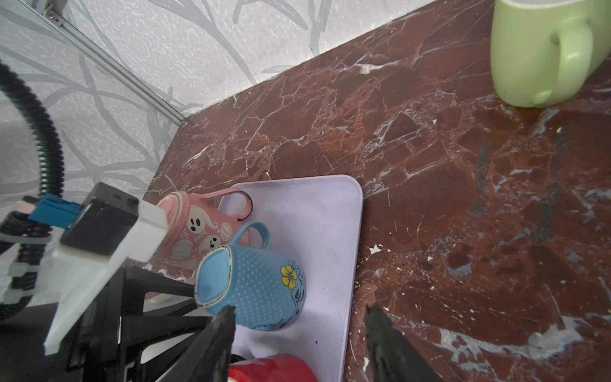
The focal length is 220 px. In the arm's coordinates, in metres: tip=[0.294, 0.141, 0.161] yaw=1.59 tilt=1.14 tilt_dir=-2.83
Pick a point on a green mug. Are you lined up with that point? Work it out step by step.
Green mug: pixel (550, 40)
Spot straight below the gripper: (380, 330)
Gap right in the image ≈ 0.178 m
Gap up in the image ≈ 0.164 m
Image right, in the arm's axes = (cos(yaw), sin(yaw)) = (cos(1.59), sin(1.59)) = (-0.019, 1.000)
Image up, in the arm's axes = (-sin(yaw), cos(yaw)) = (-1.000, -0.019)
Move = gap right × image right + gap up × image up = 0.178 × (-0.019, 1.000) + 0.164 × (-1.000, -0.019) = (-0.167, 0.175) m
Goal = tip + move = (0.294, 0.141) + (-0.167, 0.175) = (0.127, 0.316) m
Distance to move = √((-0.167)² + 0.175²) = 0.242 m
Lined up (within 0.02 m)? 0.242 ≥ 0.02, so no
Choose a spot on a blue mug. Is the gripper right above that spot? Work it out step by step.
Blue mug: pixel (251, 279)
Spot straight below the gripper: (380, 330)
Gap right in the image ≈ -0.090 m
Gap up in the image ≈ 0.039 m
Image right, in the arm's axes = (cos(yaw), sin(yaw)) = (cos(1.59), sin(1.59)) = (-0.019, 1.000)
Image up, in the arm's axes = (-sin(yaw), cos(yaw)) = (-1.000, -0.019)
Move = gap right × image right + gap up × image up = -0.090 × (-0.019, 1.000) + 0.039 × (-1.000, -0.019) = (-0.037, -0.091) m
Goal = tip + move = (0.294, 0.141) + (-0.037, -0.091) = (0.257, 0.050) m
Distance to move = √((-0.037)² + (-0.091)²) = 0.098 m
Lined up (within 0.02 m)? 0.098 ≥ 0.02, so no
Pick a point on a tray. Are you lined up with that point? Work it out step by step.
Tray: pixel (308, 210)
Spot straight below the gripper: (380, 330)
Gap right in the image ≈ -0.068 m
Gap up in the image ≈ 0.138 m
Image right, in the arm's axes = (cos(yaw), sin(yaw)) = (cos(1.59), sin(1.59)) = (-0.019, 1.000)
Image up, in the arm's axes = (-sin(yaw), cos(yaw)) = (-1.000, -0.019)
Move = gap right × image right + gap up × image up = -0.068 × (-0.019, 1.000) + 0.138 × (-1.000, -0.019) = (-0.137, -0.071) m
Goal = tip + move = (0.294, 0.141) + (-0.137, -0.071) = (0.157, 0.070) m
Distance to move = √((-0.137)² + (-0.071)²) = 0.154 m
Lined up (within 0.02 m)? 0.154 ≥ 0.02, so no
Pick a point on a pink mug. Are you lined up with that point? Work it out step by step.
Pink mug: pixel (202, 228)
Spot straight below the gripper: (380, 330)
Gap right in the image ≈ -0.175 m
Gap up in the image ≈ 0.105 m
Image right, in the arm's axes = (cos(yaw), sin(yaw)) = (cos(1.59), sin(1.59)) = (-0.019, 1.000)
Image up, in the arm's axes = (-sin(yaw), cos(yaw)) = (-1.000, -0.019)
Move = gap right × image right + gap up × image up = -0.175 × (-0.019, 1.000) + 0.105 × (-1.000, -0.019) = (-0.102, -0.177) m
Goal = tip + move = (0.294, 0.141) + (-0.102, -0.177) = (0.192, -0.036) m
Distance to move = √((-0.102)² + (-0.177)²) = 0.204 m
Lined up (within 0.02 m)? 0.204 ≥ 0.02, so no
